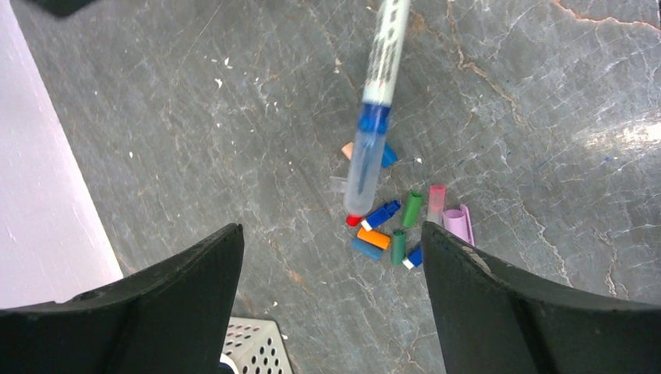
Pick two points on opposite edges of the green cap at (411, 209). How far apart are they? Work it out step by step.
Actual size: about 3.3 cm
Endpoints: (406, 227), (417, 191)
Size in pixels = sqrt((417 - 406)^2 + (227 - 191)^2) = 38 px
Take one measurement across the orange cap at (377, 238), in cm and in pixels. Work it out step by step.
Actual size: about 3.0 cm
Endpoints: (359, 230), (388, 244)
Size in pixels = sqrt((388 - 359)^2 + (244 - 230)^2) = 32 px
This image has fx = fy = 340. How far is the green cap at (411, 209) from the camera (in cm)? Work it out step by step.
Distance = focal length * actual size / size in pixels = 340 * 3.3 / 38 = 29.5 cm
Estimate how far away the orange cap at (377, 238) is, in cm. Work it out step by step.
Distance = focal length * actual size / size in pixels = 340 * 3.0 / 32 = 31.9 cm
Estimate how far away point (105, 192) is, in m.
0.523
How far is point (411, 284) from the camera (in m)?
0.322
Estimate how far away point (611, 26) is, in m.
0.208
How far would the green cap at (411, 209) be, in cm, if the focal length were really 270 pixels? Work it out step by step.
Distance = focal length * actual size / size in pixels = 270 * 3.3 / 38 = 23.4 cm
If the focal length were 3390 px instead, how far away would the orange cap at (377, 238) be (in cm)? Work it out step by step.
Distance = focal length * actual size / size in pixels = 3390 * 3.0 / 32 = 317.8 cm
